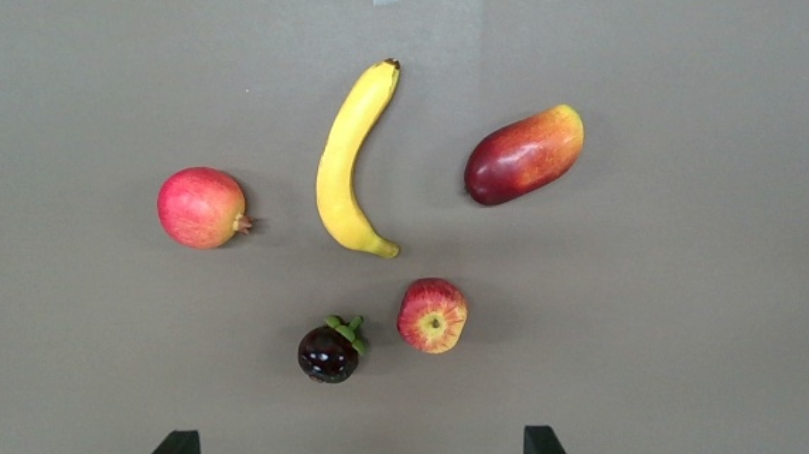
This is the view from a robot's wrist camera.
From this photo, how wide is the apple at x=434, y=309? It measures about 0.060 meters.
